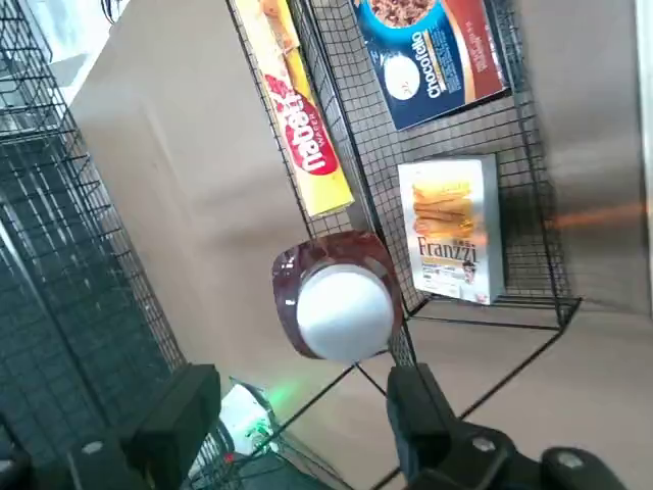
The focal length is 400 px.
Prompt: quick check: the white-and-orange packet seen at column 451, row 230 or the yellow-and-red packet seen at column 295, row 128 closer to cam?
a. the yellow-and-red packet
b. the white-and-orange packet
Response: a

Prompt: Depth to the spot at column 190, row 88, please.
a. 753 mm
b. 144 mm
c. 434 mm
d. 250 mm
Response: a

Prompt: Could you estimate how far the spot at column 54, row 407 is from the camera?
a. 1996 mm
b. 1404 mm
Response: b

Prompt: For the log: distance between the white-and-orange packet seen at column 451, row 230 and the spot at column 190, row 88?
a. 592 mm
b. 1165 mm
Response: a

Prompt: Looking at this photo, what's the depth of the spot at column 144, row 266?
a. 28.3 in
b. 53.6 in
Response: b

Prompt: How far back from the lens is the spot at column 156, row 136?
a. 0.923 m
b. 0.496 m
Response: a

